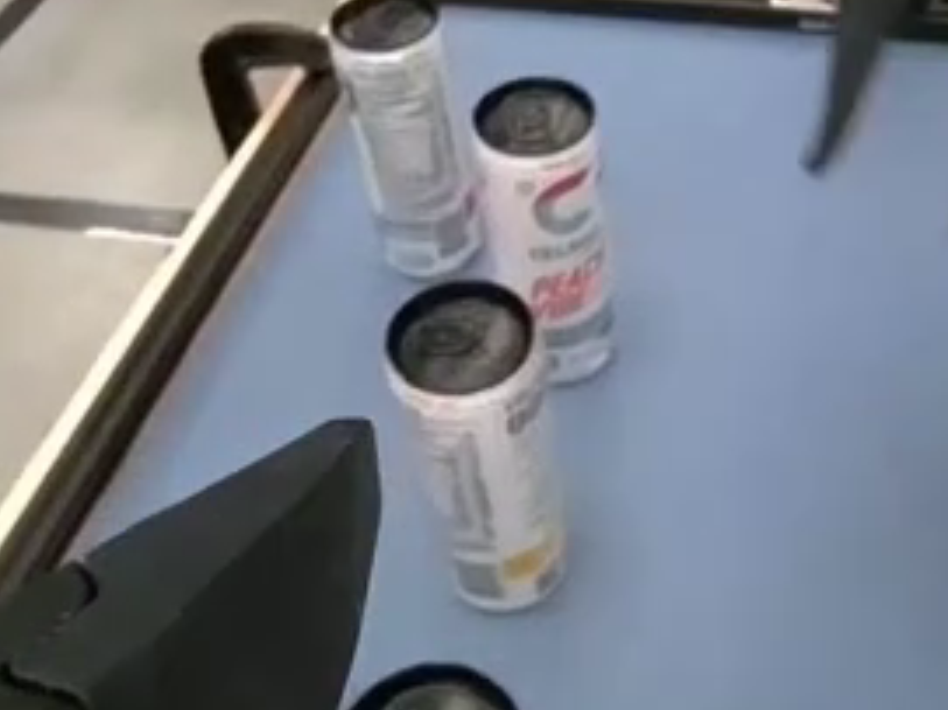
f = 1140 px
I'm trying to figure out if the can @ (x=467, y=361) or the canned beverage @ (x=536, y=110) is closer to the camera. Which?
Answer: The can is closer.
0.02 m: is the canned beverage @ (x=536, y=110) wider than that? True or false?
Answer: true
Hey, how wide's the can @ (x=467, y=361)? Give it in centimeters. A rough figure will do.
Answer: Around 5 cm across.
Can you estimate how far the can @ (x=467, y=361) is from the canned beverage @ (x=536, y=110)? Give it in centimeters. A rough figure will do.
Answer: They're about 14 cm apart.
